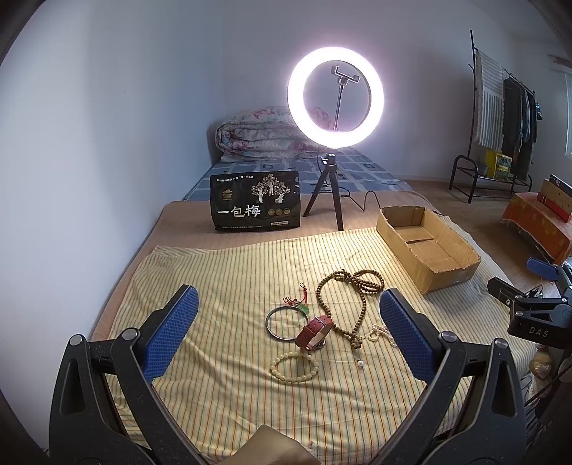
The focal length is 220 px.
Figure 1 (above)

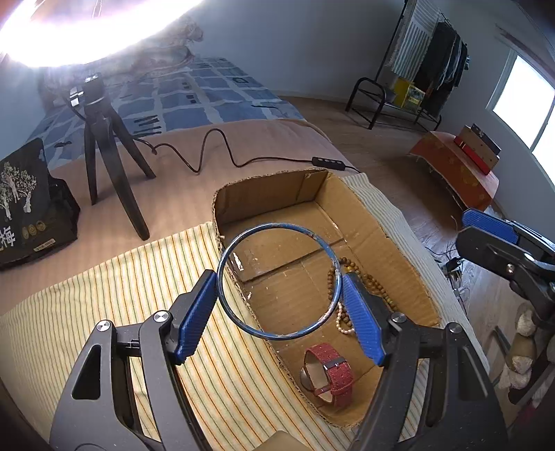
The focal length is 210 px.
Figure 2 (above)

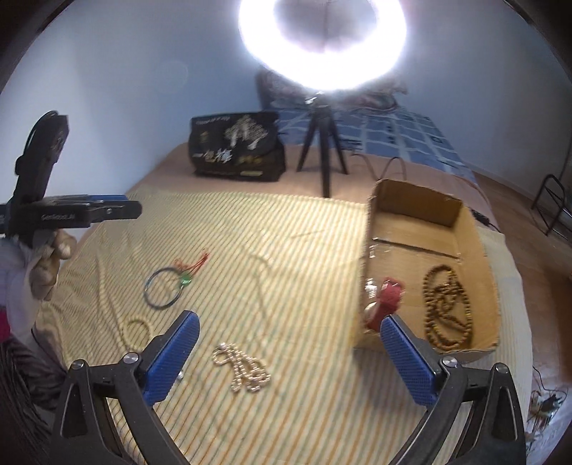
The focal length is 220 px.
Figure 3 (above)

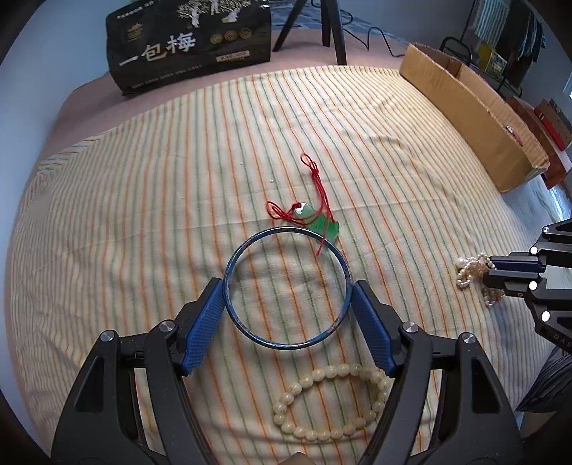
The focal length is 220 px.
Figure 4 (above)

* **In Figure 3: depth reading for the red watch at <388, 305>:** 0.185 metres.
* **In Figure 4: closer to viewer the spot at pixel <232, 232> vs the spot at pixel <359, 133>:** The spot at pixel <232, 232>.
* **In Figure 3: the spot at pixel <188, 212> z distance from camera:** 0.405 metres.
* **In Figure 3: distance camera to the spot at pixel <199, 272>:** 0.302 metres.
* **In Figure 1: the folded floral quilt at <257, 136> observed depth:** 1.236 metres.
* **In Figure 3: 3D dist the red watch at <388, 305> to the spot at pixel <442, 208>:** 0.246 metres.
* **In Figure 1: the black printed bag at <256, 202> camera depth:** 0.567 metres.
